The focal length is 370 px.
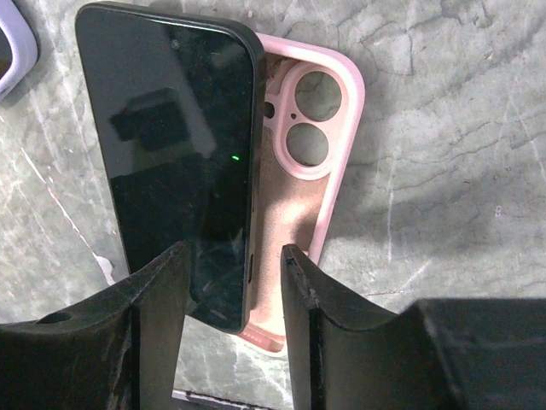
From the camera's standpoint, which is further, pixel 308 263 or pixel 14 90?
pixel 14 90

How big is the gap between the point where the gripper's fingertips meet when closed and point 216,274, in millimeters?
23

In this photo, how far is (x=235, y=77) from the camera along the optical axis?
0.11 meters

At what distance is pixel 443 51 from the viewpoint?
105 millimetres

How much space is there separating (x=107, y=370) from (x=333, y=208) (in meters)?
0.10

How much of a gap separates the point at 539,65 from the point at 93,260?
25.3cm

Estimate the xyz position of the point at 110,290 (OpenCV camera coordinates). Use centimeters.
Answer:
(-4.2, 2.2, 9.2)

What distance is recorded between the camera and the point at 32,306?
13.38 inches

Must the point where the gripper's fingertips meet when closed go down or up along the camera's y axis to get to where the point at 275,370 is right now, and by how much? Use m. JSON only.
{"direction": "down", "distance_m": 0.082}

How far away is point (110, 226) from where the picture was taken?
21.5 centimetres

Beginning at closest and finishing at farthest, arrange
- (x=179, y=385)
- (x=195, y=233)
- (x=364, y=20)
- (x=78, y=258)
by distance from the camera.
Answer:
(x=364, y=20), (x=195, y=233), (x=78, y=258), (x=179, y=385)

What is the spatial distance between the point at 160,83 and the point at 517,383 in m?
0.12

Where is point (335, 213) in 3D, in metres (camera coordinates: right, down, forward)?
(0.024, 0.003, 0.148)

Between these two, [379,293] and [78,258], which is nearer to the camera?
[379,293]

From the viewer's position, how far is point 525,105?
0.10 metres

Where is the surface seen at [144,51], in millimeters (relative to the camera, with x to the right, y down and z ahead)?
(-41, -49, 116)

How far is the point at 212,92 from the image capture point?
11.5 cm

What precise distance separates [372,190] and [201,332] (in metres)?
0.16

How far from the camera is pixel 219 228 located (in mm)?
147

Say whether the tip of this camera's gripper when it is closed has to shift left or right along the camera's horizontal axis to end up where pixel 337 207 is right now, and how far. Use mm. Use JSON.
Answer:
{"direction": "right", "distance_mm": 40}

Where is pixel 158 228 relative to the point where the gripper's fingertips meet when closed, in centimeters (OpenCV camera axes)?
(-3.7, -0.7, 1.5)

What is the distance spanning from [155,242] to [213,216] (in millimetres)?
43

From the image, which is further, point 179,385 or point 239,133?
point 179,385

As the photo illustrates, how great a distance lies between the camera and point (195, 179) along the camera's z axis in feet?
0.45

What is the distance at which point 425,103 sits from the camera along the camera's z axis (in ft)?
0.38

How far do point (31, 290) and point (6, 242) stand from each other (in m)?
0.06

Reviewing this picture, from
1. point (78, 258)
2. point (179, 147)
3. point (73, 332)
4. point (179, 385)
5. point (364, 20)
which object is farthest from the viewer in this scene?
point (179, 385)
